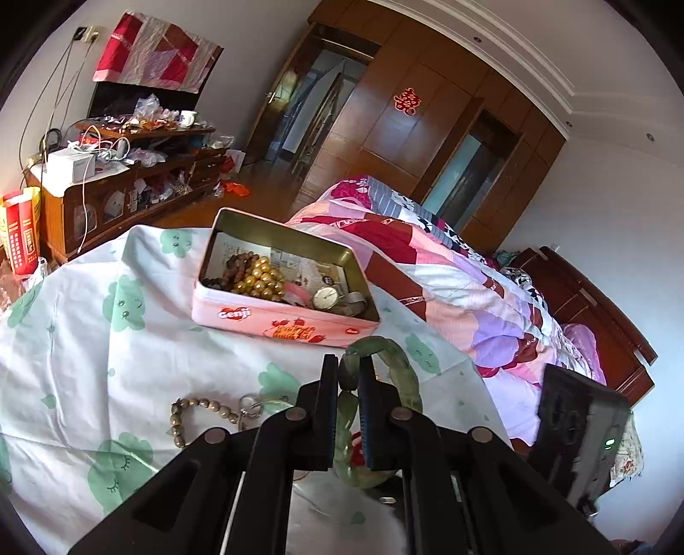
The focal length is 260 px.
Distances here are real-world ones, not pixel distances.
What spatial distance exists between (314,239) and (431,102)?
121.46 inches

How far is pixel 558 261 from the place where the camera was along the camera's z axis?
196.1cm

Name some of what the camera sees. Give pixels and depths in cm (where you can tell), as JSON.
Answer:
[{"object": "watch", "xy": [328, 297], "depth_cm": 30.0}, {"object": "tin", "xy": [282, 277], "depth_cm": 29.1}, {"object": "bead bracelet", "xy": [201, 413]}, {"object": "sheet", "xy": [76, 340]}]

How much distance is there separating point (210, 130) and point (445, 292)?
1619mm

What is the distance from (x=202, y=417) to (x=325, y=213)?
951 mm

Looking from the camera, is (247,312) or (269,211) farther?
(269,211)

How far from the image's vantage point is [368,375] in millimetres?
110

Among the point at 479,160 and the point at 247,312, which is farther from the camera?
the point at 479,160

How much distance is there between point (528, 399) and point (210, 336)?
3.711ft

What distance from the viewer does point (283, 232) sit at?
34.8cm

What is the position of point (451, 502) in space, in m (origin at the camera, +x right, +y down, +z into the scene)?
(0.025, 0.048, 0.043)

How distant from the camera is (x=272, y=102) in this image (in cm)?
246.9

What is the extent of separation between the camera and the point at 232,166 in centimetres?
229.1

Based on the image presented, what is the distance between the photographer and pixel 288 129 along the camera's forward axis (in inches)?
133.46

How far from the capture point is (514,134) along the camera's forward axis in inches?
91.45

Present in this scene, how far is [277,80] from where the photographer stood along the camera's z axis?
220.8 centimetres

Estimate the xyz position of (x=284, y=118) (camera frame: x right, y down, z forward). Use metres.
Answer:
(-0.883, -2.609, 3.177)

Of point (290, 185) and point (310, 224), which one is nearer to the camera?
point (310, 224)
